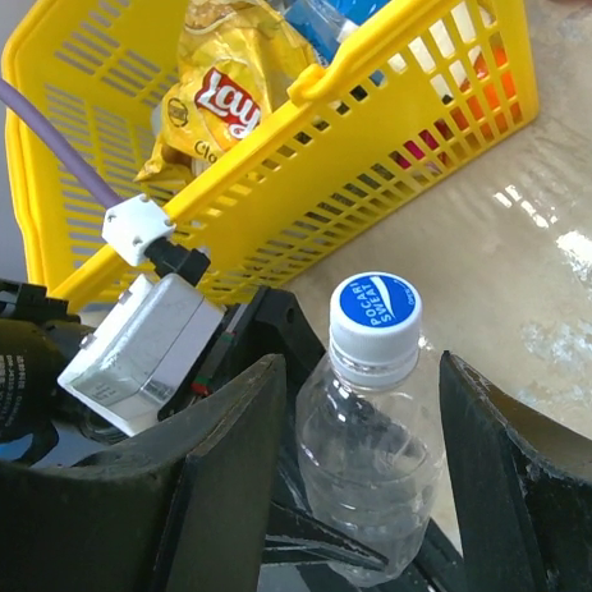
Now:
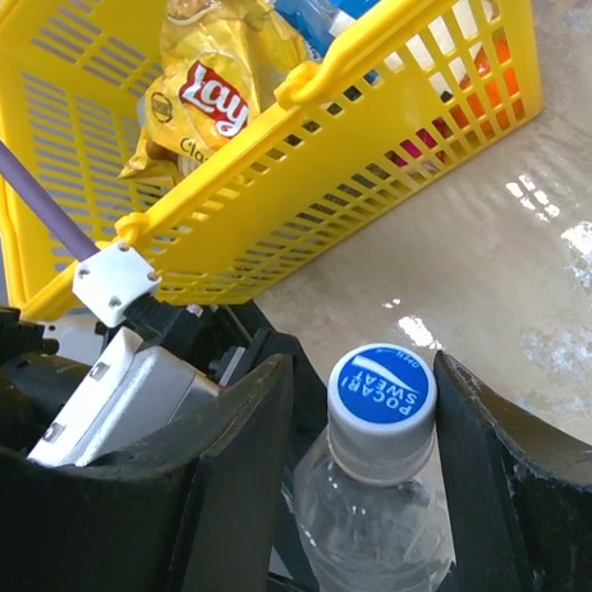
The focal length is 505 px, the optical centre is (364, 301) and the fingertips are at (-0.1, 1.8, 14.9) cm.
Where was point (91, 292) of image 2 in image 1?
[117, 233]
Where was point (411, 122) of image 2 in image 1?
[413, 123]
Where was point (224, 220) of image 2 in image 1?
[235, 217]
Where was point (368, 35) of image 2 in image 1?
[375, 35]
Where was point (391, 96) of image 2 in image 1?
[395, 97]
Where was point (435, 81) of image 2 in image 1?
[436, 83]
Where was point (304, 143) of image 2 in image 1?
[314, 142]
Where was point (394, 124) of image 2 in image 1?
[398, 125]
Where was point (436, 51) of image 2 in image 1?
[437, 54]
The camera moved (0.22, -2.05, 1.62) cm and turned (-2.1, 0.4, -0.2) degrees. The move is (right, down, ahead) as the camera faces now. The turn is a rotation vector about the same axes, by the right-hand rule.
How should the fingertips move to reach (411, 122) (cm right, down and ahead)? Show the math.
Match in image 1: (413, 123)
Lens distortion: small
Corrected for the turn = (413, 123) rotated by (2.1, -0.4, 0.2) degrees = (411, 102)
Parallax in y = 102 - 122 = -20 px
Pixels from centre = 102 - 301 = -199 px
Depth = (focal length * move down - pixels from centre * move ahead) / parallax = (505 * (-2.05) - (-199) * 1.62) / (-20) = (-1035.25 - (-322.38)) / (-20) = -712.87 / (-20) = 35.6 cm
Right of the camera ≈ 3.3 cm
Down from the camera ≈ -12.8 cm
From the fingertips = (right, down, depth) - fingertips = (3.3, -12.8, 35.6) - (-0.1, 1.8, 14.9) = (3.4, -14.6, 20.7) cm
Would the fingertips close on that exact spot? no
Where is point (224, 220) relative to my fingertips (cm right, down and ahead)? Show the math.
Match in image 1: (235, 217)
Lens distortion: small
Corrected for the turn = (235, 217) rotated by (2.1, -0.4, 0.2) degrees = (231, 197)
Parallax in y = 197 - 220 = -23 px
Pixels from centre = 197 - 301 = -104 px
Depth = (focal length * move down - pixels from centre * move ahead) / parallax = (505 * (-2.05) - (-104) * 1.62) / (-23) = (-1035.25 - (-168.48)) / (-23) = -866.77 / (-23) = 37.7 cm
Right of the camera = (x - centre x) * depth / focal length = (224 - 364) * 37.7 / 505 = -10.5 cm
Down from the camera = (y - centre y) * depth / focal length = (220 - 301) * 37.7 / 505 = -6.0 cm
From the fingertips = (right, down, depth) - fingertips = (-10.5, -6.0, 37.7) - (-0.1, 1.8, 14.9) = (-10.4, -7.8, 22.8) cm
Would the fingertips close on that exact spot? no
